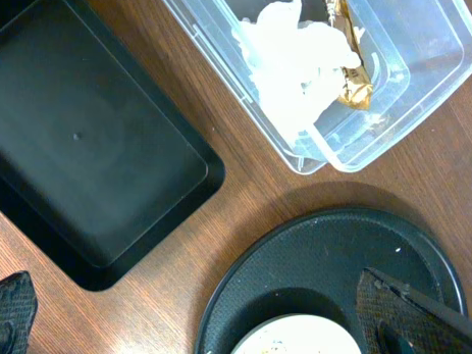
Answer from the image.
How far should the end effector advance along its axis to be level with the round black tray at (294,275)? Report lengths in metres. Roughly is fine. Approx. 0.23 m.
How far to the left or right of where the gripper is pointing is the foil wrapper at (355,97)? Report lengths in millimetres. From here, 174 mm right.
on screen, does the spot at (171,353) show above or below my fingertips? The spot at (171,353) appears below the fingertips in the image.
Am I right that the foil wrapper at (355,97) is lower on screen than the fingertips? No.
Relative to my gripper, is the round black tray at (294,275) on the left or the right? Confirmed: right.
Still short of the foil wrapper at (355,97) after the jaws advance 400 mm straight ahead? no
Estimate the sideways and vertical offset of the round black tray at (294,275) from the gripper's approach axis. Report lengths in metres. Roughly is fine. You'd move 0.11 m right and 0.22 m down.
